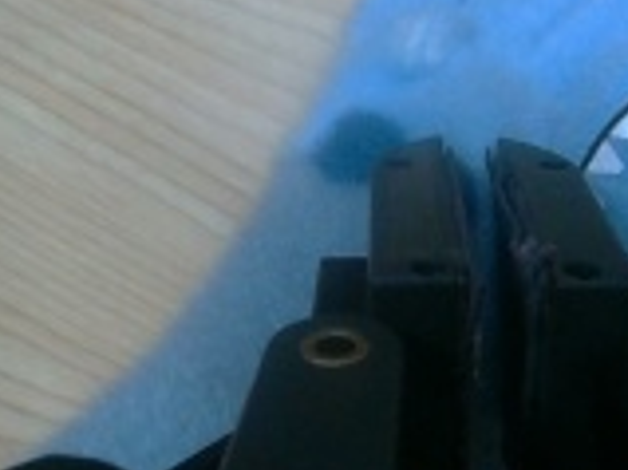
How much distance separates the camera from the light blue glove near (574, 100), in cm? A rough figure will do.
The light blue glove near (574, 100) sits about 11cm away.
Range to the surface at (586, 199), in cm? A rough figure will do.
8cm.
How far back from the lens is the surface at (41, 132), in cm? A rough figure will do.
Close to 16cm.
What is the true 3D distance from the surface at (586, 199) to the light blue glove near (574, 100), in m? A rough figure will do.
Approximately 0.03m.
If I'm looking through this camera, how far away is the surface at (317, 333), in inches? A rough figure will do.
It's 3in away.
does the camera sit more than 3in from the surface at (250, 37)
yep
